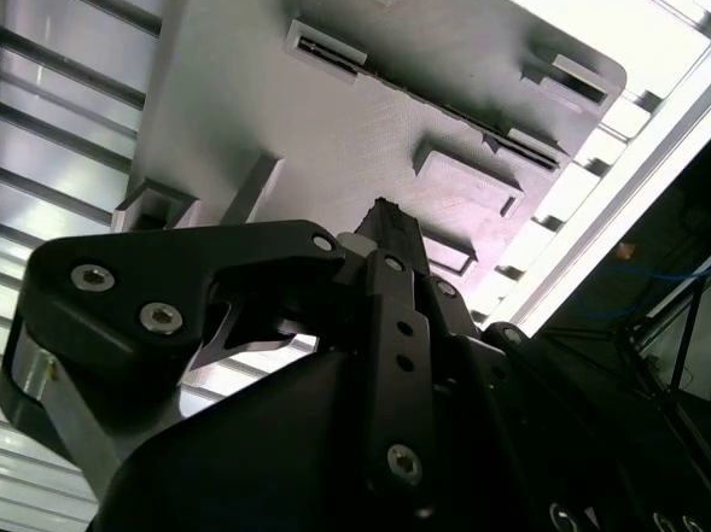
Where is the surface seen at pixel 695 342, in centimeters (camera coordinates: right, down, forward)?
(89.8, 20.1, 125.3)

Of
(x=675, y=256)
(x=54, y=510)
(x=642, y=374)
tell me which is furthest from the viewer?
(x=675, y=256)

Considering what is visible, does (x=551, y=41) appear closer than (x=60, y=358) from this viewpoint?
No

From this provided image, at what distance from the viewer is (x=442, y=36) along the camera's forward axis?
0.224m

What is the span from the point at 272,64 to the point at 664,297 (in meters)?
1.184

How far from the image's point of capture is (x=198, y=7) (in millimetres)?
221

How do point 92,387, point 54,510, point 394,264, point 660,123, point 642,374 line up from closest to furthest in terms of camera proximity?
point 92,387, point 394,264, point 660,123, point 54,510, point 642,374

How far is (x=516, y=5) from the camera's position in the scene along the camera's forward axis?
0.712 ft

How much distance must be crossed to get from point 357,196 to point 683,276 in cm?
104.5

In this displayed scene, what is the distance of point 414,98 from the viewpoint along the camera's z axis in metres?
0.228

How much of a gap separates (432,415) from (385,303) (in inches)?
1.17

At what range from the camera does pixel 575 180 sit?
267 millimetres

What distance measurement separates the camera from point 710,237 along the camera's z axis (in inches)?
46.39

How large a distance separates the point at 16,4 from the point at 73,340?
0.788ft

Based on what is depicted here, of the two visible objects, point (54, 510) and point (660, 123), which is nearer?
point (660, 123)

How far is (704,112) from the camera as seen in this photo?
245 millimetres

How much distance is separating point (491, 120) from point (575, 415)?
0.179m

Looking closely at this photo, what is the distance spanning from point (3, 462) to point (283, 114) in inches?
16.41

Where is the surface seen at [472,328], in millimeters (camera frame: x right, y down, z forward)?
(29, 16, 119)

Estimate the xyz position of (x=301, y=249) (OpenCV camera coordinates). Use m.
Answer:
(-0.013, -0.004, 0.112)

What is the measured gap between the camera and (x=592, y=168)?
0.867 feet

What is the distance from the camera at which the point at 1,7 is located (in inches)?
8.95

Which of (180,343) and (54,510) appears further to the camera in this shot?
(54,510)
